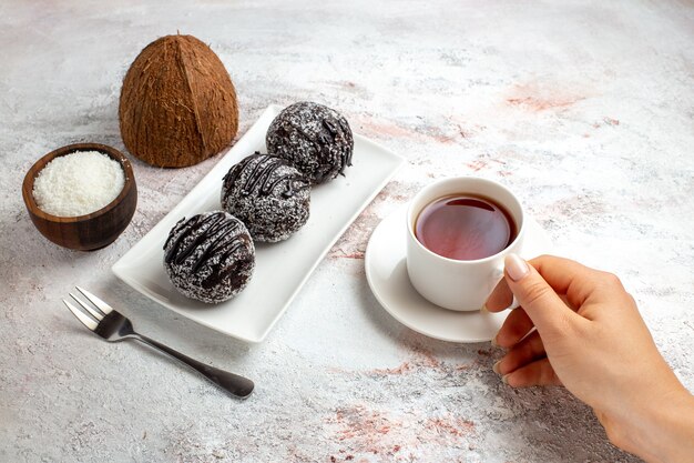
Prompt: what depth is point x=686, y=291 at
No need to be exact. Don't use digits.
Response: eighty-six centimetres

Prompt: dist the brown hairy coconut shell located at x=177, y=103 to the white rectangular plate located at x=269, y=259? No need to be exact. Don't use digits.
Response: fifteen centimetres

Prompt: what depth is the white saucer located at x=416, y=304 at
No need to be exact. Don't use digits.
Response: eighty-two centimetres

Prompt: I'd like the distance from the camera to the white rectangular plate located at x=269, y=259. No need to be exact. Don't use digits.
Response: eighty-seven centimetres

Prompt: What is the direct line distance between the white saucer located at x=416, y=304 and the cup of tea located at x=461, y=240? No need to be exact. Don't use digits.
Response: six centimetres

